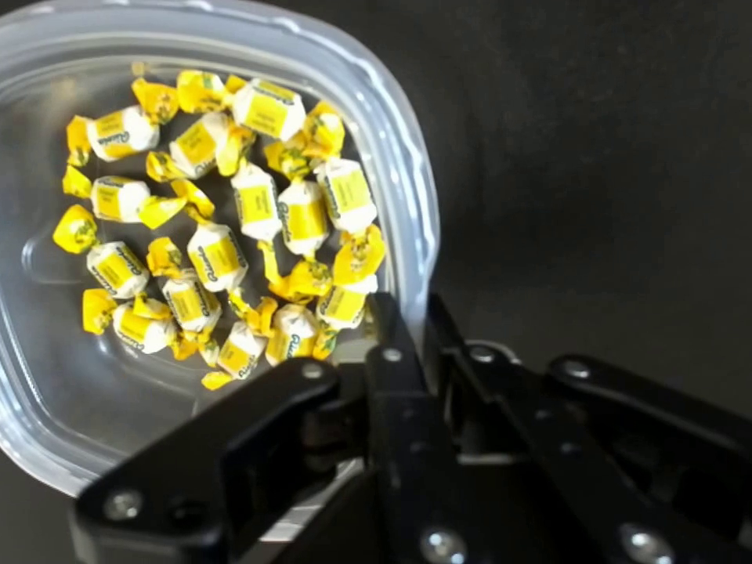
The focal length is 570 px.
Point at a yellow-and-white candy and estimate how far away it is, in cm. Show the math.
Position in the image: (216, 257)
Endpoints: (200, 222), (230, 287)
Apparent span = sqrt((230 - 200)^2 + (287 - 222)^2) = 72 px
Actual span ≈ 2.5 cm
Distance = focal length * actual span / apparent span = 570 * 2.5 / 72 = 19.8 cm
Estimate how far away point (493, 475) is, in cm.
9.3
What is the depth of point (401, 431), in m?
0.10
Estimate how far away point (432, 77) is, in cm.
19.6
